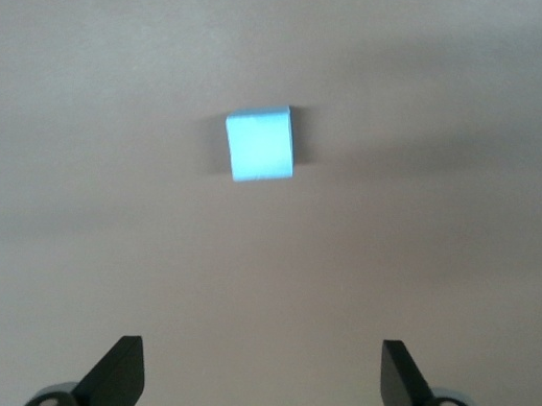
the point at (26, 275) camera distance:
52.3cm
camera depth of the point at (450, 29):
39.7cm
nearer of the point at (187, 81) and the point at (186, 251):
the point at (187, 81)
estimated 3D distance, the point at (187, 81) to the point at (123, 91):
7.0cm
